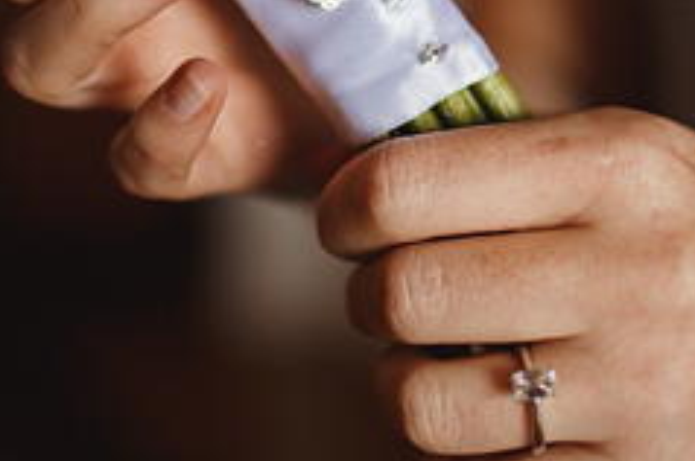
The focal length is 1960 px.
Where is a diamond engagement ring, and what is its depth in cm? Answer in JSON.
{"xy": [532, 395], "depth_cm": 36.2}
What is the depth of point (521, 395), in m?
0.36
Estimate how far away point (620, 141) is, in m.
0.36
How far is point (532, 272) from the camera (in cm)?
35.5
